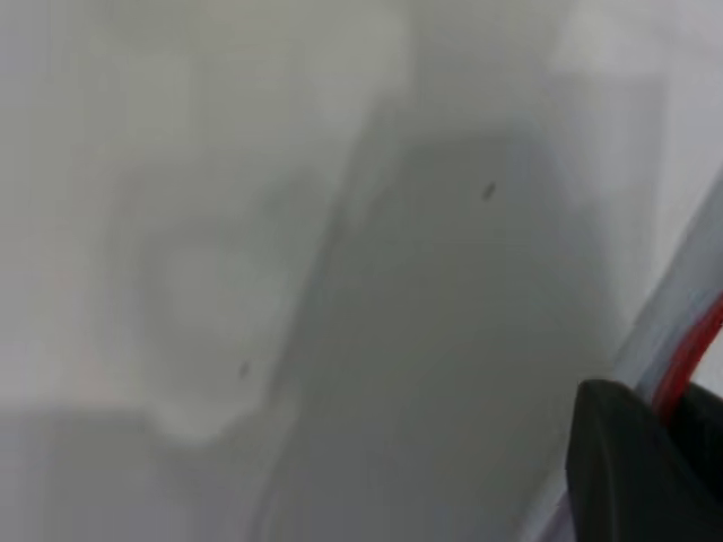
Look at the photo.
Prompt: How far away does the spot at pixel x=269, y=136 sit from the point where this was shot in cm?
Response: around 26.8cm

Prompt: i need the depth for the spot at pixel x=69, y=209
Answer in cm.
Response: around 23.3cm

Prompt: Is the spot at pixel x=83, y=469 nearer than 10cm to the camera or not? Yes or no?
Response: no

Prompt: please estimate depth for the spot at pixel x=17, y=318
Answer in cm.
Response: around 22.0cm

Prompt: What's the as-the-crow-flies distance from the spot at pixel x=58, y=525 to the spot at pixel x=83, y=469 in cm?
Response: around 1.8cm

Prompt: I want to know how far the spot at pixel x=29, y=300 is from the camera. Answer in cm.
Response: around 22.2cm

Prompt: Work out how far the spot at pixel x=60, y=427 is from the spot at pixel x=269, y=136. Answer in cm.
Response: around 12.7cm

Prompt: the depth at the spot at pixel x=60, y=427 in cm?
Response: around 21.9cm

